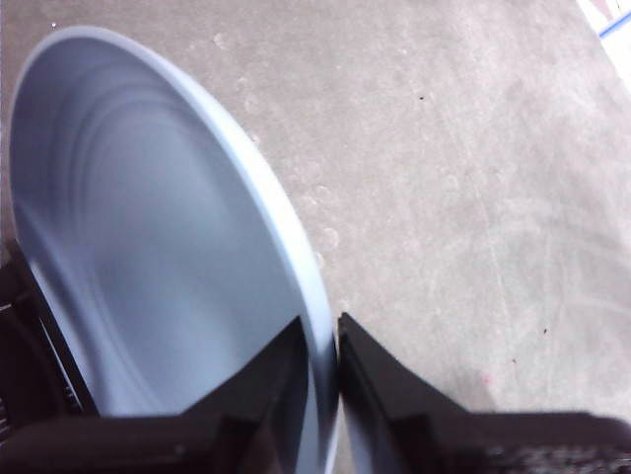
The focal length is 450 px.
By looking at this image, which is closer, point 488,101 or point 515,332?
point 515,332

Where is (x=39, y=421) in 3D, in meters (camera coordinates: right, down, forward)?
(-0.144, 0.093, 0.228)

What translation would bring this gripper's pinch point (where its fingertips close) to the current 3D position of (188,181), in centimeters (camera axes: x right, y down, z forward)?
(-4.9, -4.7, 3.0)

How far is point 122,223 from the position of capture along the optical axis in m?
0.192

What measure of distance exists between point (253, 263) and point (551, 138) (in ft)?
1.583

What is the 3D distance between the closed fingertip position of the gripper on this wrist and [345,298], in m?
0.209

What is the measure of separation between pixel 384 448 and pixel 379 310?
0.274 m

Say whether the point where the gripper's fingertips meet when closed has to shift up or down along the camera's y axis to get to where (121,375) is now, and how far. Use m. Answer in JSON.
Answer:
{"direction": "down", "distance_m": 0.038}

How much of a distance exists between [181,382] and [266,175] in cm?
12.0

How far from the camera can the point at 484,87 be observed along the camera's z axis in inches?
19.47

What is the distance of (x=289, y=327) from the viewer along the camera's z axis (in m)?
0.118

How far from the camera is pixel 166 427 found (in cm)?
5.6

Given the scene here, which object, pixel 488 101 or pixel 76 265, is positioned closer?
pixel 76 265

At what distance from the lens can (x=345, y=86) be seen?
1.329 ft

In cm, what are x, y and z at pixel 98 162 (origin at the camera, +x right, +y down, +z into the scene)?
(-9.4, -3.1, 18.7)

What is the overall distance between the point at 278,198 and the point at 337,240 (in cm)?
24.3

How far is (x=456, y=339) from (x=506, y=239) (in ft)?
0.403

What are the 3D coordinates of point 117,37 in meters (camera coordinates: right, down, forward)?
(-0.069, -0.067, 0.151)

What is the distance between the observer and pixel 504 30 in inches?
21.50

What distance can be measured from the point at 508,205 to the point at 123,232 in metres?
0.376

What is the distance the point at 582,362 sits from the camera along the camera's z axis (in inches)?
16.95

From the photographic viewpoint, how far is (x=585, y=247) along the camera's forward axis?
1.595 ft

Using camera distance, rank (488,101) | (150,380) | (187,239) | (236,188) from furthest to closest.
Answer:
(488,101) → (150,380) → (187,239) → (236,188)

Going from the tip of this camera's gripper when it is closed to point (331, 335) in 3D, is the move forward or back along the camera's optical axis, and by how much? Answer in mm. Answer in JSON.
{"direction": "back", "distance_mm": 18}

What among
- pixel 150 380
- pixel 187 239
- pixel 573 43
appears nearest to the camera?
pixel 187 239

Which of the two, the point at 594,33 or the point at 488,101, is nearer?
the point at 488,101

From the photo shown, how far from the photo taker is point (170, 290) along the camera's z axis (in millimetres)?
187
